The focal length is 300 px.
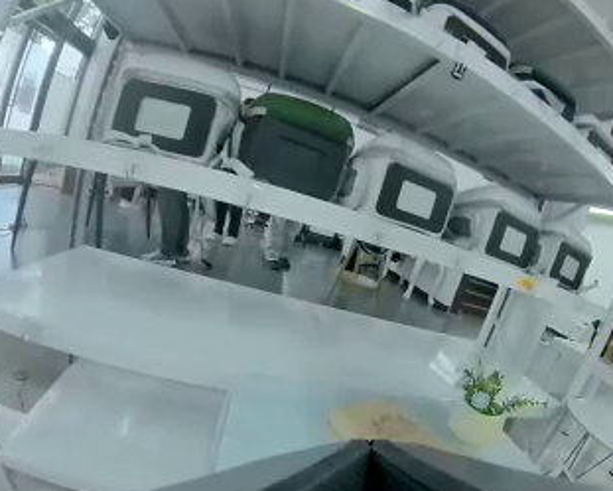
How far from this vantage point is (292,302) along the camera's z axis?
1169 mm

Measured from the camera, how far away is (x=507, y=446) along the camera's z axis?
469 millimetres

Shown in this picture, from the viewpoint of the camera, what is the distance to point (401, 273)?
3.919 m

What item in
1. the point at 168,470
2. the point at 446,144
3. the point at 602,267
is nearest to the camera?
the point at 168,470

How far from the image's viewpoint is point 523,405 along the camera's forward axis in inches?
18.43

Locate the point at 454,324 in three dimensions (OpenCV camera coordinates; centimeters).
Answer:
(171.1, 89.9, 307.5)

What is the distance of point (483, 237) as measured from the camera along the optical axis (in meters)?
0.800

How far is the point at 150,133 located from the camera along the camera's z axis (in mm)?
665

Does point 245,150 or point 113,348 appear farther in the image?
point 245,150

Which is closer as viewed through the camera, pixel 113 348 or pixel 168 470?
pixel 168 470

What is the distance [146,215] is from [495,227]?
10.495ft

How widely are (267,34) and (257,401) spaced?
3.051 feet

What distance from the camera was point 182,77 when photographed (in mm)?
654

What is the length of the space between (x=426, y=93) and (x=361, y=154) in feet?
0.926

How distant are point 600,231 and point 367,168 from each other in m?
5.285

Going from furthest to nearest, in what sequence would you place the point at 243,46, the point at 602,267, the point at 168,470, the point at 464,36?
the point at 602,267 → the point at 243,46 → the point at 464,36 → the point at 168,470

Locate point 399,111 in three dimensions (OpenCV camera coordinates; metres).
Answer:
(0.320, -0.498, 1.021)

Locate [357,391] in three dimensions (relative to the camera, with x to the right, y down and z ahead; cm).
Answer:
(11.2, 33.9, 62.7)

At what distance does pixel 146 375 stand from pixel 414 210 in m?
0.774

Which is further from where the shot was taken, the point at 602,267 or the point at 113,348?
the point at 602,267

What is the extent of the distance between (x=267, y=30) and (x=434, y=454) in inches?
38.12

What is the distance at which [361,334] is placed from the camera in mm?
1021

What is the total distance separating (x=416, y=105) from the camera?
2.980 feet
